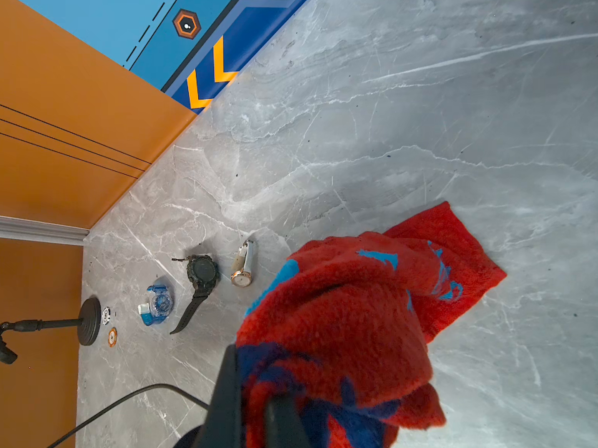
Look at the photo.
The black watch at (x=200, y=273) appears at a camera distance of 39.6 centimeters.
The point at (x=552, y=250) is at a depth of 24.0 centimeters.
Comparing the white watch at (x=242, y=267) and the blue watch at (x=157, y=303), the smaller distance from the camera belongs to the white watch.
